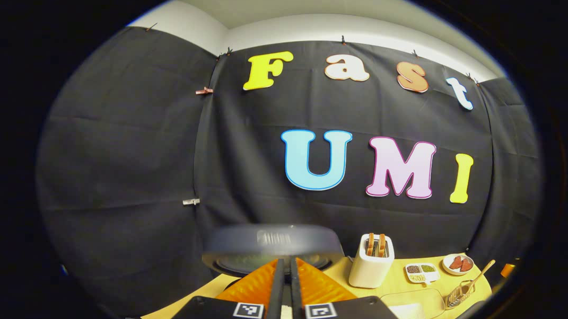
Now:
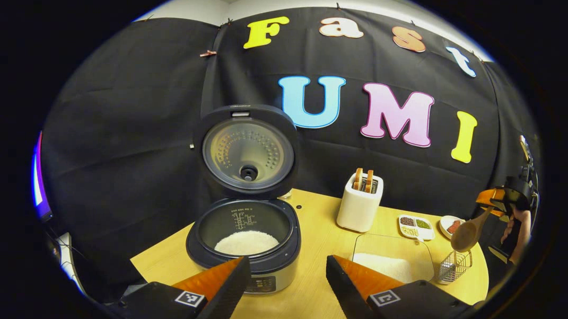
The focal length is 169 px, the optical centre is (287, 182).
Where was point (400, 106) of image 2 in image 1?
[405, 160]
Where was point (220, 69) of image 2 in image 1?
[217, 113]
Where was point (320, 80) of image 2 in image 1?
[325, 135]
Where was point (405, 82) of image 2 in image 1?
[409, 132]
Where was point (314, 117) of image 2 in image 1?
[319, 179]
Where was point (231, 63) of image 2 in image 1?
[229, 107]
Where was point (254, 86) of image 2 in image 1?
[254, 138]
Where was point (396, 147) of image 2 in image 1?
[399, 201]
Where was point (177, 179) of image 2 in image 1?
[170, 235]
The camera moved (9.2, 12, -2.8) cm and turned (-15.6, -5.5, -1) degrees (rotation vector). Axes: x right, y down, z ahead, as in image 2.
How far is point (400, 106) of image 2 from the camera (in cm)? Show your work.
Match in image 1: (405, 160)
Lens distortion: too large to triangulate
Depth ≈ 56.6 cm
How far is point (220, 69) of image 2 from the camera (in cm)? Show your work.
Match in image 1: (217, 113)
Lens distortion: too large to triangulate
Depth ≈ 79.0 cm
